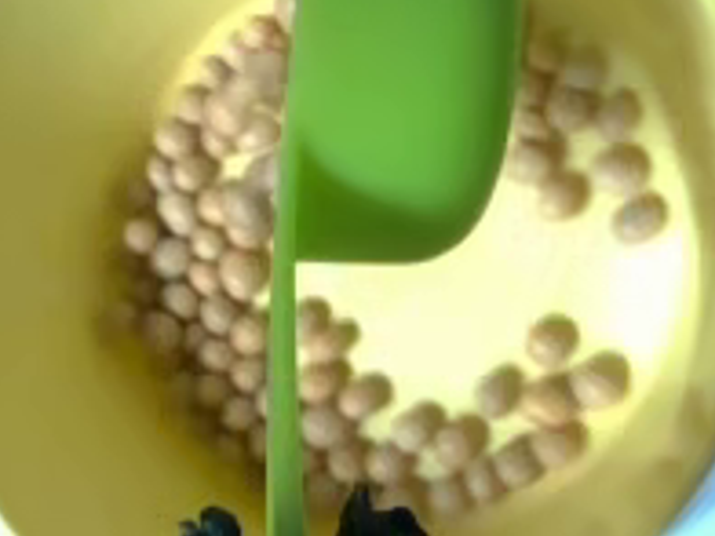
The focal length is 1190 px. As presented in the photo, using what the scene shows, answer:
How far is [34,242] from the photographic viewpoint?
18.7 centimetres

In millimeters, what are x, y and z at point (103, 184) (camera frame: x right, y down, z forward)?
(-43, -14, 197)

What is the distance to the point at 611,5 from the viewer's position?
172 millimetres

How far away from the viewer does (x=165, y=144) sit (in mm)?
197

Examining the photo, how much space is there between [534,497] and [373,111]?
0.08 m

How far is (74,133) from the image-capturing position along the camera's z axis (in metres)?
0.19

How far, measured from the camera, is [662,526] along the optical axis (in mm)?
135

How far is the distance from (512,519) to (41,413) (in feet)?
0.24

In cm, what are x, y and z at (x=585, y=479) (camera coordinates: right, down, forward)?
(3.2, 3.0, 17.3)

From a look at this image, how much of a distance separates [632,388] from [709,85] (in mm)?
48

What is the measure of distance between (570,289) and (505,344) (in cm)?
1.3

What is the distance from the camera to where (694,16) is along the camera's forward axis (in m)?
0.15

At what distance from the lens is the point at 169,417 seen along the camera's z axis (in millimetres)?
193

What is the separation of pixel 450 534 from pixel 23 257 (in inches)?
3.10

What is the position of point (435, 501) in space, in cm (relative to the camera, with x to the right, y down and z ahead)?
(1.1, 3.5, 18.3)

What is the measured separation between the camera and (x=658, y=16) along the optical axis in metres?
0.16

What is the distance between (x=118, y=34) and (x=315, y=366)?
62 millimetres

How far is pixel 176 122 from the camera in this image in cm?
19.7
